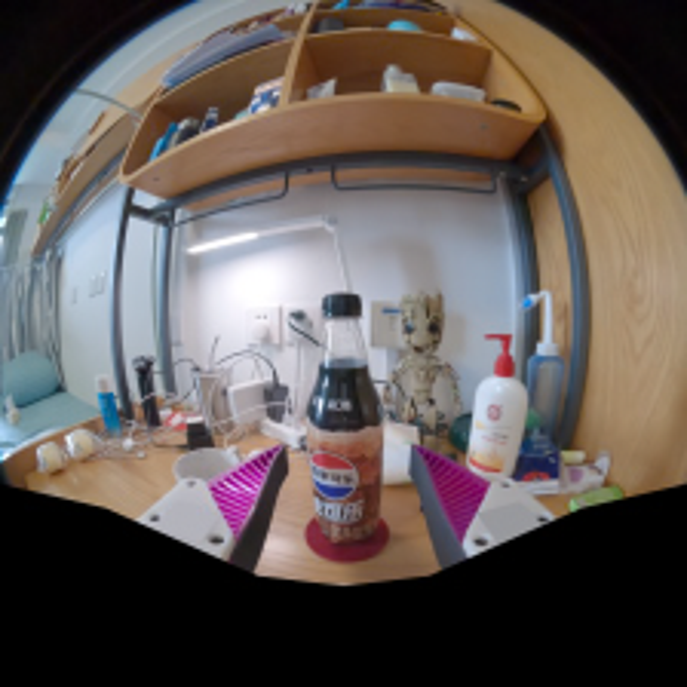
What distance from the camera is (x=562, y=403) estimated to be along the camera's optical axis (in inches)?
12.61

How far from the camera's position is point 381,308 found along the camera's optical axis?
1.602ft

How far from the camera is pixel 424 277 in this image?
519 millimetres

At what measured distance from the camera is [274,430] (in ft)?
1.53

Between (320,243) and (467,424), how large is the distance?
0.46 meters

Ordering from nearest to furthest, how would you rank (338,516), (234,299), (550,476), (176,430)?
(338,516) → (550,476) → (176,430) → (234,299)

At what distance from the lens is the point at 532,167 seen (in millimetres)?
315

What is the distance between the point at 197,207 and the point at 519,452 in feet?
2.76

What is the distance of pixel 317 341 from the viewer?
0.54 metres

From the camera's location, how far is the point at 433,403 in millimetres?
409

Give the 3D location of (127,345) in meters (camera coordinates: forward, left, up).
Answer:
(0.614, 0.668, -0.009)

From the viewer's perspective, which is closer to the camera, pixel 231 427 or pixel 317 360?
pixel 231 427

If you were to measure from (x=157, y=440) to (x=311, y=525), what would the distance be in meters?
0.37

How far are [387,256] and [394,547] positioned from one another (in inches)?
19.69

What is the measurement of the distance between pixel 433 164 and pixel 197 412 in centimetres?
72.2

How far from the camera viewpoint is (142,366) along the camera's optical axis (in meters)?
0.43

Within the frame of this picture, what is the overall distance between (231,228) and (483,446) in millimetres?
676

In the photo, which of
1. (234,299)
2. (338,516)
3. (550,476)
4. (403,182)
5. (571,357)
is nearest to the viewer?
(338,516)

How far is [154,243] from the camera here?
579 millimetres

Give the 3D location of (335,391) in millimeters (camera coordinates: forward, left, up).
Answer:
(184, 7, -34)

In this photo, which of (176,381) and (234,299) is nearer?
(234,299)

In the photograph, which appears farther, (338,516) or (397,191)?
(397,191)

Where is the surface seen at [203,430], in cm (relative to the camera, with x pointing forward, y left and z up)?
(39.9, 24.4, -15.4)
